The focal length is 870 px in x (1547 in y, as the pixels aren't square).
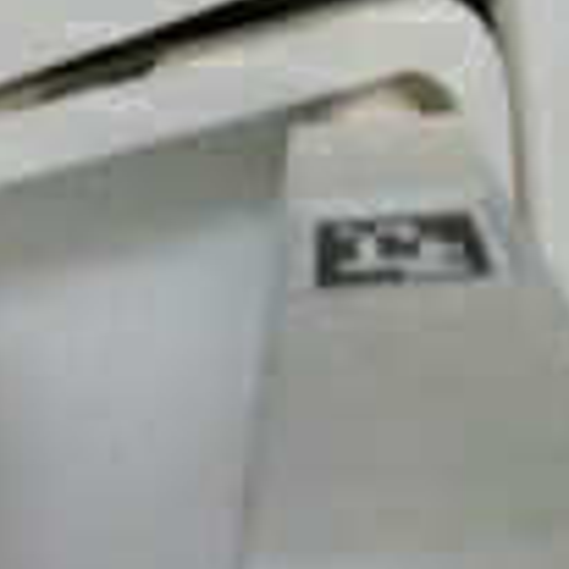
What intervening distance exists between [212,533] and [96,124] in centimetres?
5.9

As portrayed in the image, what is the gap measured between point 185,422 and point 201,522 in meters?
0.013

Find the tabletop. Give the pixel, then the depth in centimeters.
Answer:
[91,290], 18.7 centimeters

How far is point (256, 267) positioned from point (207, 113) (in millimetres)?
30

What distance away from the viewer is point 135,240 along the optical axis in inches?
7.29

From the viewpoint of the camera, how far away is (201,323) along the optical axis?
0.187m

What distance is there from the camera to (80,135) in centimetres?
16.1

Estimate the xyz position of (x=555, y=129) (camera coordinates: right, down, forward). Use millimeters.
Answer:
(49, -16, 153)

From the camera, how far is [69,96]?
0.528 ft

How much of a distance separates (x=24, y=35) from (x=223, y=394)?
2.34 inches

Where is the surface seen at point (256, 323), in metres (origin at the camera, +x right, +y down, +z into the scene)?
(-0.006, 0.005, 0.187)

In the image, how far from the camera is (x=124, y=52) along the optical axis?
0.166m

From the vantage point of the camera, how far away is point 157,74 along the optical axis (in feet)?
0.527

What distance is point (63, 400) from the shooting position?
191mm

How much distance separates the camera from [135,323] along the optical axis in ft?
0.616

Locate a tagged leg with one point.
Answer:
(433, 455)
